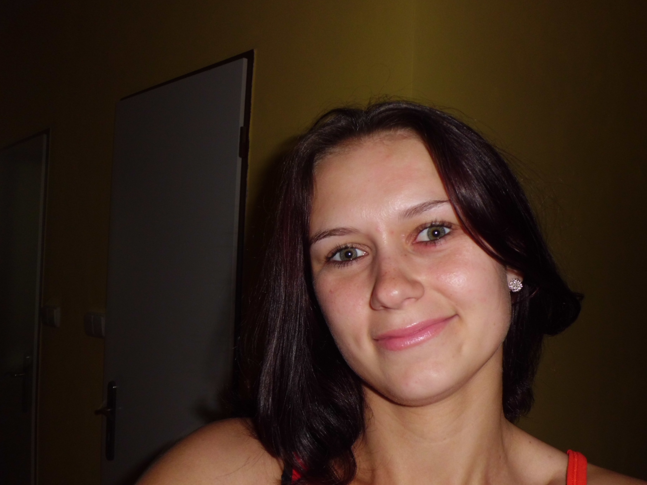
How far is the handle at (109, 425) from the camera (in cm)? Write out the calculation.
Opposite edges: (109, 381), (106, 459)
Real size: about 23.4 cm
Apparent size = sqrt((109 - 106)^2 + (459 - 381)^2) = 78 px
Focal length: about 570 px
Depth = focal length * real size / apparent size = 570 * 23.4 / 78 = 171.0 cm
